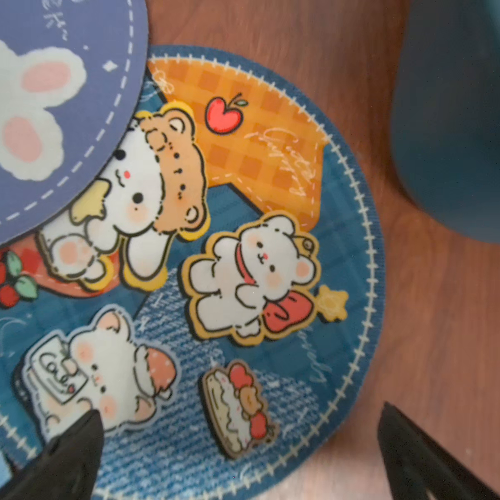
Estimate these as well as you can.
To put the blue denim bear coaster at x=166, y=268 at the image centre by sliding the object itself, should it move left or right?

right

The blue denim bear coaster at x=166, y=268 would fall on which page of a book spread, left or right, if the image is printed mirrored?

right

